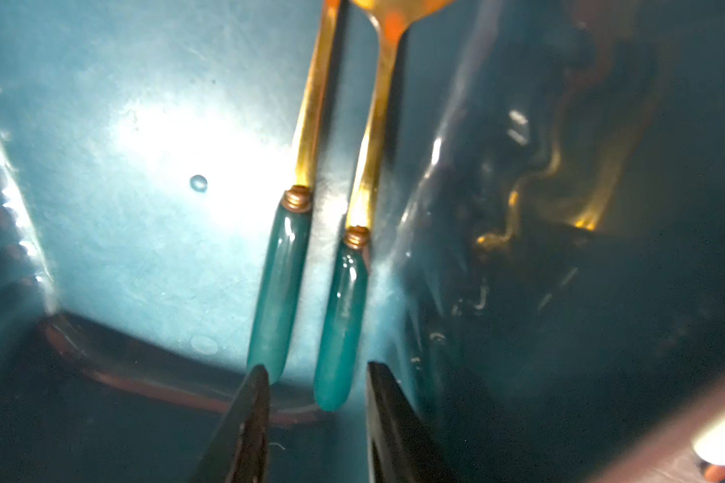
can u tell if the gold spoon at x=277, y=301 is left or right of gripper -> Left, no doubt.
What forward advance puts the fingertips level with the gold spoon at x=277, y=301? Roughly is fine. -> Around 1in forward.
